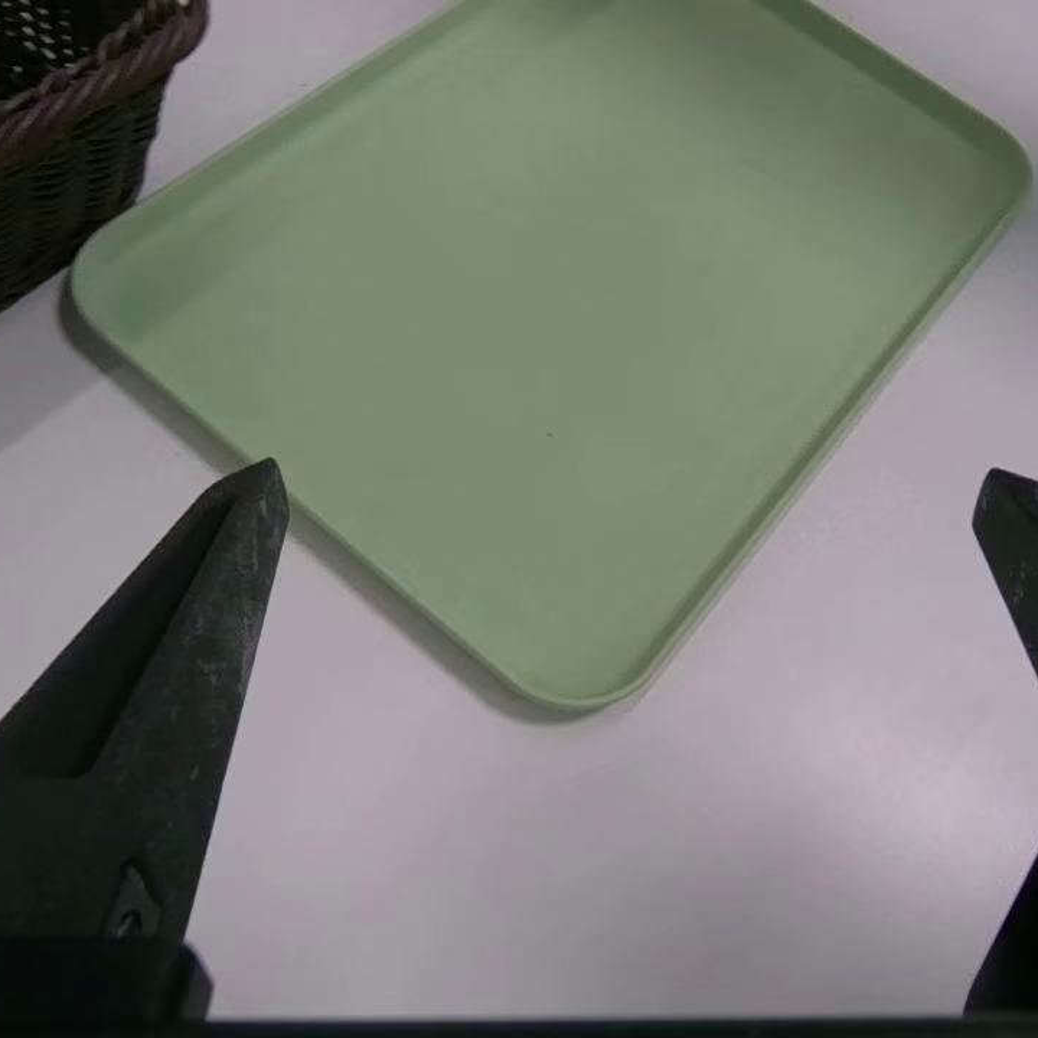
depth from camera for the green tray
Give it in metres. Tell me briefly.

0.384 metres, roughly.

